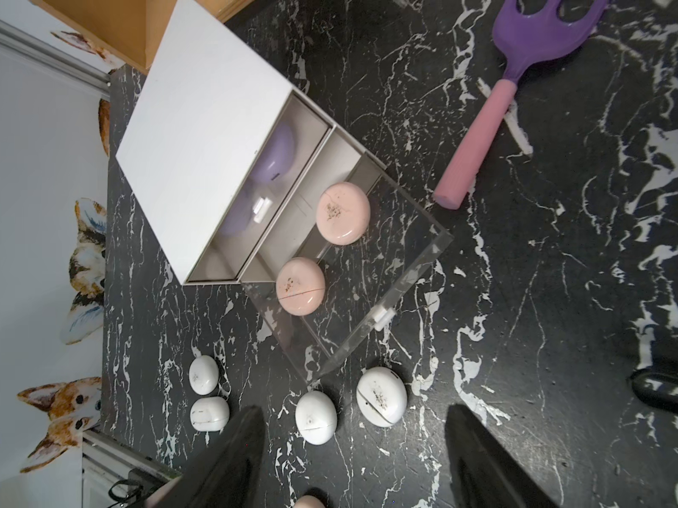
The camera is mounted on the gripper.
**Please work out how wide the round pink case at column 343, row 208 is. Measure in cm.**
Approx. 4.7 centimetres.

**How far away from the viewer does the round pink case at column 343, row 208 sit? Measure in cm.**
Approx. 23.1 centimetres.

